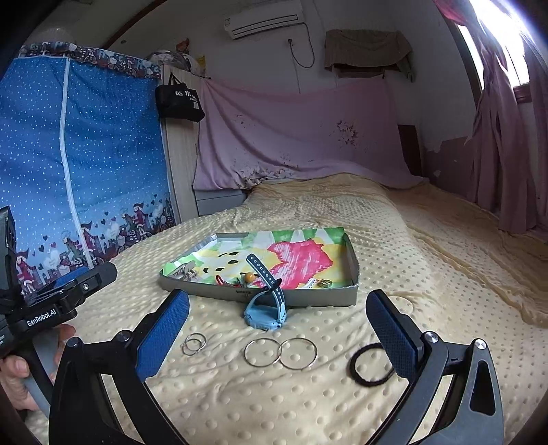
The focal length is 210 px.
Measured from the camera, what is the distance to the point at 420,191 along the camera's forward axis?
1145mm

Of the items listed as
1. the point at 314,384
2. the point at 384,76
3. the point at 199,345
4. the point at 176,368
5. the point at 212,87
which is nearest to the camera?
the point at 314,384

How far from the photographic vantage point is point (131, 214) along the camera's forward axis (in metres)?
0.95

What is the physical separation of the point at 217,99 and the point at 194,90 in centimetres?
42.1

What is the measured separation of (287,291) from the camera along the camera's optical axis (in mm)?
281

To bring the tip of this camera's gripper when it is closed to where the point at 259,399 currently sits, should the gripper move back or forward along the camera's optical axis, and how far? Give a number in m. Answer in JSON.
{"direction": "forward", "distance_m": 0.020}

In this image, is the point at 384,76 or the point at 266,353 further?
the point at 384,76

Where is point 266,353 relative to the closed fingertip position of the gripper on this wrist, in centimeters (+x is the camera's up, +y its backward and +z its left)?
(-10.4, -8.3, 1.1)

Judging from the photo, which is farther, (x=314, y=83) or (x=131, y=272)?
(x=314, y=83)

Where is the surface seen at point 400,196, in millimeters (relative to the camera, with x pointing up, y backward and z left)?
(202, -1084, -741)

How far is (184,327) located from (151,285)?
166 millimetres

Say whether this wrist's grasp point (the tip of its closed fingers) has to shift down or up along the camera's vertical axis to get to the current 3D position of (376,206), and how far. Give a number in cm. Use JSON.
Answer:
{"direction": "up", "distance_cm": 13.5}

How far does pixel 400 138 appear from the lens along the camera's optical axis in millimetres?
1412

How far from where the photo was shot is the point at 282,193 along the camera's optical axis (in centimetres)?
130.6

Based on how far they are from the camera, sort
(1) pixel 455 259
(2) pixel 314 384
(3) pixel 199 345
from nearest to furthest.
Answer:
(2) pixel 314 384, (3) pixel 199 345, (1) pixel 455 259

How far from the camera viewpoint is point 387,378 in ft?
0.50

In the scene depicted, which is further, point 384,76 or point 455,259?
point 384,76

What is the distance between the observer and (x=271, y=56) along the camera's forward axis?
150.2 centimetres

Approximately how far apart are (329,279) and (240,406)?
0.26 m

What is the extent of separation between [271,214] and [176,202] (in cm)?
96.1

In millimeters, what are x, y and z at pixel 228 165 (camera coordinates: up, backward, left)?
(503, -1531, 355)

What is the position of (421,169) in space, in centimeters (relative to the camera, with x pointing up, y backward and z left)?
(52.1, -142.1, -123.9)

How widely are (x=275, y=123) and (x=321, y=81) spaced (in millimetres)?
592

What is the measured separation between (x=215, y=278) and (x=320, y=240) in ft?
0.84

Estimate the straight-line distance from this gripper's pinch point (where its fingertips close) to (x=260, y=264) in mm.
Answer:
140

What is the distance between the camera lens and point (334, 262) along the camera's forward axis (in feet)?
1.35

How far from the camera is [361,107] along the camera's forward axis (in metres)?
1.45
